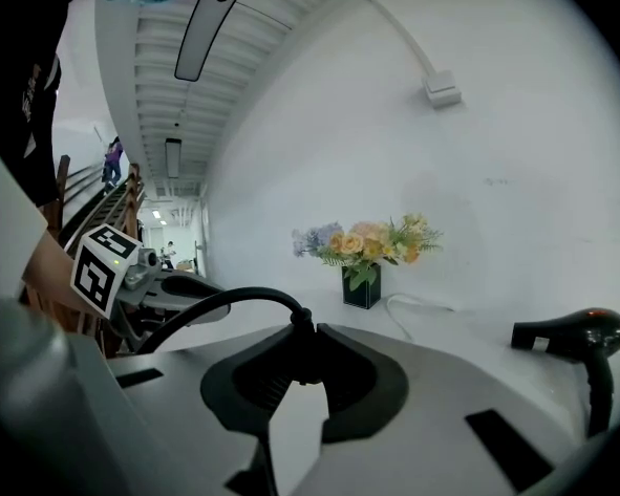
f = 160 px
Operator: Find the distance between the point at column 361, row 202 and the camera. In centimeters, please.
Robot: 51
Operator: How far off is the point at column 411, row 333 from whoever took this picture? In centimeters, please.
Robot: 29
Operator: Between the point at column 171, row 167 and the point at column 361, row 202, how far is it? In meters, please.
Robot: 3.22
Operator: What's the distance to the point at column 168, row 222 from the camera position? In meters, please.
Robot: 3.53
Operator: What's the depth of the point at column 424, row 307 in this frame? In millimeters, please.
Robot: 379
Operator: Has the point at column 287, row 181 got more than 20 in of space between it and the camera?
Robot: Yep
